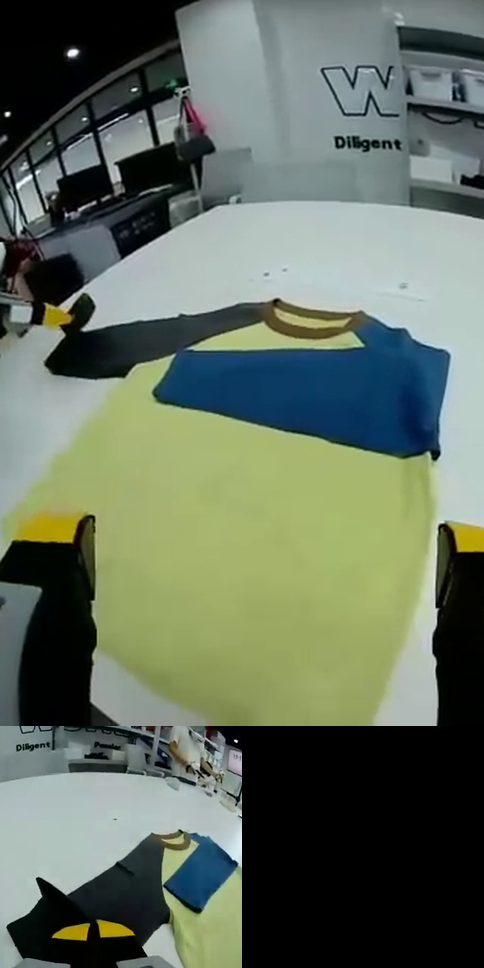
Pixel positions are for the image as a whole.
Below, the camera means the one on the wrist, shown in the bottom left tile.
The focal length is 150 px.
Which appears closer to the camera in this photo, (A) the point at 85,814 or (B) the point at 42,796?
(A) the point at 85,814

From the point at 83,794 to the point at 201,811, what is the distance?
22.76 inches

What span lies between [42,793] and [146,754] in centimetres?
256.8

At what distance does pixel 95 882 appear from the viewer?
0.231 metres

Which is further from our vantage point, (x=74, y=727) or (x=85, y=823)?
(x=74, y=727)

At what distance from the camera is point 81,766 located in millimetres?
2013

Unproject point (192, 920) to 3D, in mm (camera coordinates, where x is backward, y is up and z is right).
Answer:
(-209, -115, 122)

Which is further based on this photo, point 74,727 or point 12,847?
point 74,727

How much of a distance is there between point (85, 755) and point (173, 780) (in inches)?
55.45

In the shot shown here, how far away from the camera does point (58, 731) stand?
1.673m

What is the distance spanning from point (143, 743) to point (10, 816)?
3.102 meters

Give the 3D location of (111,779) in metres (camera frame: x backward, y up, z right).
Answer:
(-0.777, 0.368, -0.041)

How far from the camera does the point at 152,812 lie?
1.661ft

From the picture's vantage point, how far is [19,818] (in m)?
0.335

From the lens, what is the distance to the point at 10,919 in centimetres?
14.8

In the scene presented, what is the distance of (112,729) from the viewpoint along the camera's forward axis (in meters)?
2.125

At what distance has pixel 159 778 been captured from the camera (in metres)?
1.123
